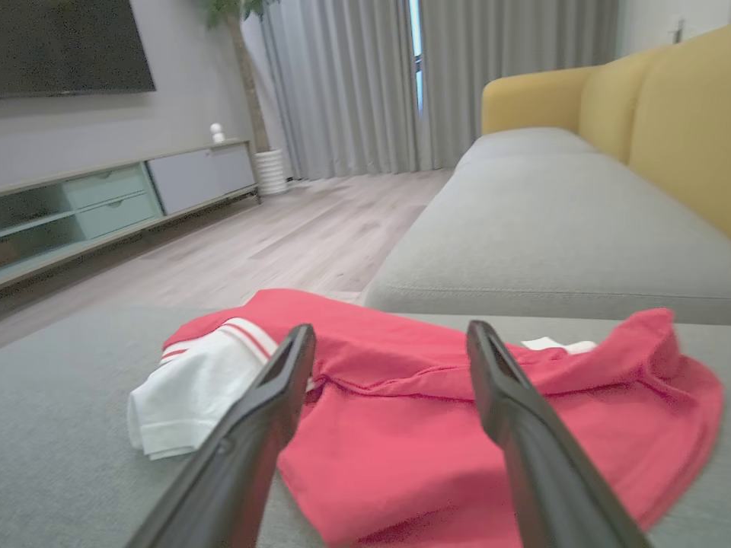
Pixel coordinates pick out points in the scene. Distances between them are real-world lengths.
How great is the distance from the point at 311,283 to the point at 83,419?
115.9 centimetres

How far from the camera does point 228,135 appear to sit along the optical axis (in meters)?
3.18

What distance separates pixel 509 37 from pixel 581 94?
1101mm

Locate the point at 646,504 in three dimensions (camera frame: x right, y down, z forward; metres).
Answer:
(0.134, 0.110, 0.159)

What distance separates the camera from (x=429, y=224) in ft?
2.44

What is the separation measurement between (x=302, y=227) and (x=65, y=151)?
130.2 cm

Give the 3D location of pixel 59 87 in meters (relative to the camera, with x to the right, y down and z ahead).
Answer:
(-1.544, -0.938, 1.990)

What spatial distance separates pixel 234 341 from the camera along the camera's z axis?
0.869 feet

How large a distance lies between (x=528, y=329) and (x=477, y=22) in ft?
11.11

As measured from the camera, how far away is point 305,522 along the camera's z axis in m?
0.18

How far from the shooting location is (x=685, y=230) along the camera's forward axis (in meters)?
0.55

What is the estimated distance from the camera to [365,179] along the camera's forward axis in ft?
11.37

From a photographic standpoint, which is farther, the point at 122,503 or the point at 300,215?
the point at 300,215

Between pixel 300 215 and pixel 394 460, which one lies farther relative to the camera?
pixel 300 215

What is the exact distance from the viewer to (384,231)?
1928 millimetres

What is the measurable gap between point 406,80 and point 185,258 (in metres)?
2.40

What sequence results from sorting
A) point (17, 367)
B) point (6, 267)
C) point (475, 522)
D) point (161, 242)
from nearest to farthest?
point (475, 522), point (17, 367), point (6, 267), point (161, 242)

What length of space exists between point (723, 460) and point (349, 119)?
374.4cm

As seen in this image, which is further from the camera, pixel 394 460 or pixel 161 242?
pixel 161 242

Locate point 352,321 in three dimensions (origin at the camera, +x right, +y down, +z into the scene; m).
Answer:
(-0.011, 0.042, 0.332)

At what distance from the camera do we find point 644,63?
1.19m

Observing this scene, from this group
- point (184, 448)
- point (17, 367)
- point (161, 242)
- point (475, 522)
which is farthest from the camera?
point (161, 242)

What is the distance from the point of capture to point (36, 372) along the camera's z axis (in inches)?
15.39
